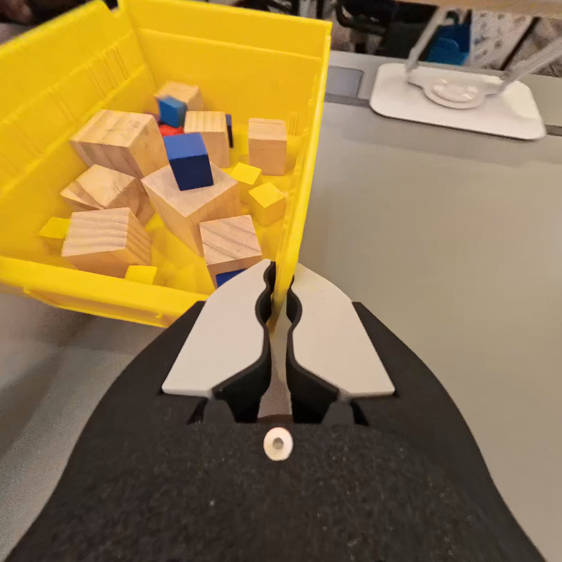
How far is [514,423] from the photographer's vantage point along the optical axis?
15.6 centimetres

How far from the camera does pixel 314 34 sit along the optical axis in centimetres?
22.4

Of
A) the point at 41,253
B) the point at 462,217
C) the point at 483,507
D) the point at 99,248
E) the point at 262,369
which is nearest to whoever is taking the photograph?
the point at 483,507

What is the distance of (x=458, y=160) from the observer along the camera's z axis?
286 mm

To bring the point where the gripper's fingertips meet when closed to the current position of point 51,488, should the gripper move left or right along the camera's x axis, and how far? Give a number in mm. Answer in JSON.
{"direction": "left", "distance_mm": 134}

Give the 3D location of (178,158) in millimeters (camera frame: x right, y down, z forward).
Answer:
(-65, -78, 150)

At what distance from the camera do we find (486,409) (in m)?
0.160

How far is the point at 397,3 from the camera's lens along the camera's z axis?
3.487 ft

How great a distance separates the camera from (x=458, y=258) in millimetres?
219

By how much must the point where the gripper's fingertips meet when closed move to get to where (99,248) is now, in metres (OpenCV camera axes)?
(-0.119, -0.011, 0.013)

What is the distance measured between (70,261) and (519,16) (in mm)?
2538

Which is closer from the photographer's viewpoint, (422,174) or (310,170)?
(310,170)

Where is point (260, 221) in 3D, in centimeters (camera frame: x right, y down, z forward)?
(-1.9, -5.6, 22.2)

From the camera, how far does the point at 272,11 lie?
7.067ft

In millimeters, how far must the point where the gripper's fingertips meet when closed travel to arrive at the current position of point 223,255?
43

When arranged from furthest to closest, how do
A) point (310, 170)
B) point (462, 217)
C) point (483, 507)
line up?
point (462, 217) → point (310, 170) → point (483, 507)

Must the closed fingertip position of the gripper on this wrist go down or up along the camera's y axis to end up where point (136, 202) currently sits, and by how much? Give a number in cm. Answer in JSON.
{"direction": "up", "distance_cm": 5.7}

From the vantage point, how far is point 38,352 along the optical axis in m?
0.176

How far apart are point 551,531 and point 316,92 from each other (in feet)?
1.016

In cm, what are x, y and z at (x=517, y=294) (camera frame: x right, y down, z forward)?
(20.2, 1.1, 20.1)

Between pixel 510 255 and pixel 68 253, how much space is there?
0.359 m

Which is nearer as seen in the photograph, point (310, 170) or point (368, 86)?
point (310, 170)

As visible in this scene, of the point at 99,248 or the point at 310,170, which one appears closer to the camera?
the point at 310,170

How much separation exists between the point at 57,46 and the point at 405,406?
1.055 feet

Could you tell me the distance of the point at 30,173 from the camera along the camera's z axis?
17.4 cm

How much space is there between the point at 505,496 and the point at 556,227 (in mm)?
252

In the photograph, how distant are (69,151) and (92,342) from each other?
0.528 feet
